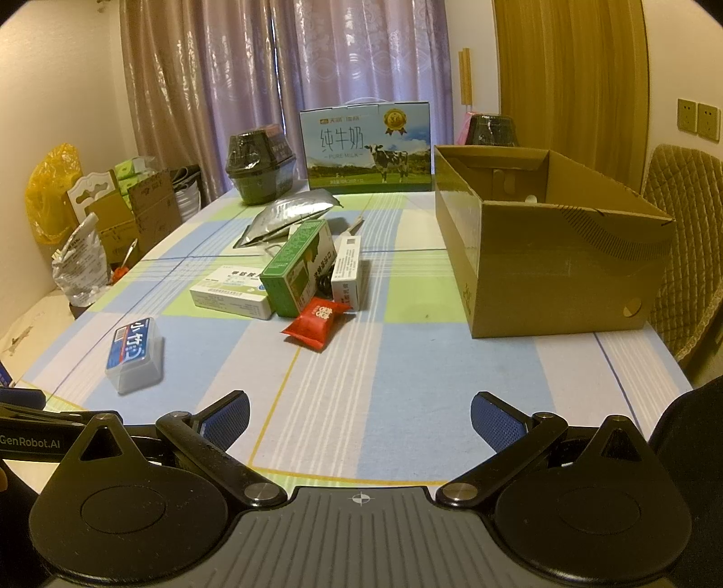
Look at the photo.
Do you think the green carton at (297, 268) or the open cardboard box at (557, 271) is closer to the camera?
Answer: The open cardboard box
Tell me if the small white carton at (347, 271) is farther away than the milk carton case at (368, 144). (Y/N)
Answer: N
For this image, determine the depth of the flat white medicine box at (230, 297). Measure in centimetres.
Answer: 35.4 centimetres
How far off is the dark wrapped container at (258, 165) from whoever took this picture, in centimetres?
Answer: 64.7 centimetres
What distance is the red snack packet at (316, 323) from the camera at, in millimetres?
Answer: 310 millimetres
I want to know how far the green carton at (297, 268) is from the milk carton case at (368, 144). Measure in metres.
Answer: 0.428 metres
